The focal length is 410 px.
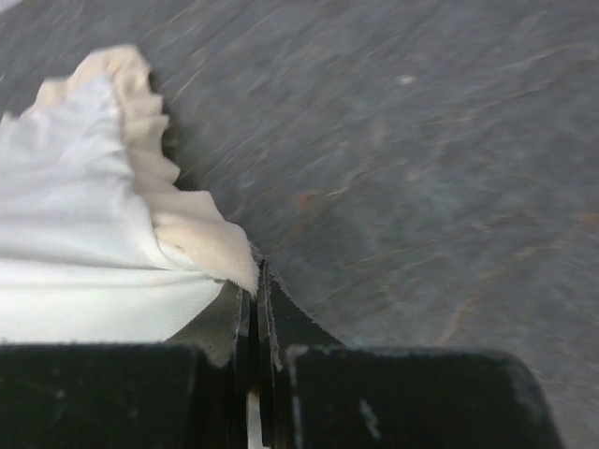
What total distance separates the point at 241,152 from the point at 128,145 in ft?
0.302

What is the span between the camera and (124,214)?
22.7 centimetres

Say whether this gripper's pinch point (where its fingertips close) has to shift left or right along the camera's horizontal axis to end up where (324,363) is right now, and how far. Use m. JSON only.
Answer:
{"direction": "right", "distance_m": 0.018}

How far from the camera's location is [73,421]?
0.095 feet

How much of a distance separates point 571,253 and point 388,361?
279 millimetres

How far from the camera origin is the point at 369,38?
351 millimetres

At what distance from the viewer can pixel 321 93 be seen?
1.123 feet

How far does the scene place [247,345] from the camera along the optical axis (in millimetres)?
75

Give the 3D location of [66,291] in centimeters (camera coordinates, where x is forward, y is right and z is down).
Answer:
(21.8, -13.3, 3.8)

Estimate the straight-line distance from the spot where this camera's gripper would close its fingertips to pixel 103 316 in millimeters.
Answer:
113

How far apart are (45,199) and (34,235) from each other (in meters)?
0.034

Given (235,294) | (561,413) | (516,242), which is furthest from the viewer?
(516,242)

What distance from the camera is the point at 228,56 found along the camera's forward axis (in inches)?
14.91

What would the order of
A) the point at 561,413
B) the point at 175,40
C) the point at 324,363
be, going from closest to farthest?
the point at 324,363 < the point at 561,413 < the point at 175,40

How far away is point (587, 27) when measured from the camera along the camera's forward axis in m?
0.312

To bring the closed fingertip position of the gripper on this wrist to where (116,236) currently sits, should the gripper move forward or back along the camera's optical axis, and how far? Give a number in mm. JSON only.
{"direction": "forward", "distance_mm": 74}

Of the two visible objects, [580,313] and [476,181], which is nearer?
[580,313]

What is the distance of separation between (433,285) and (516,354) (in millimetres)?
59

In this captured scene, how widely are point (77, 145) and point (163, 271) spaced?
174mm

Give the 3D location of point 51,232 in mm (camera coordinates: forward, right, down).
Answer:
(242, -158, 5)

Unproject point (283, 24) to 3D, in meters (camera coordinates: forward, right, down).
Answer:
(0.377, -0.016, -0.187)

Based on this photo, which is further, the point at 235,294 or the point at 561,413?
the point at 561,413

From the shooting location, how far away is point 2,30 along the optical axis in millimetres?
480

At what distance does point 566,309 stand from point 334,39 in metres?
0.268

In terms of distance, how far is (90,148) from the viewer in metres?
0.300

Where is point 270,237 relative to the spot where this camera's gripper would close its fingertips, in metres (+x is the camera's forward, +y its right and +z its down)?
(0.160, -0.007, -0.008)

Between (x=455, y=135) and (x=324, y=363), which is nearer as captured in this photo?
(x=324, y=363)
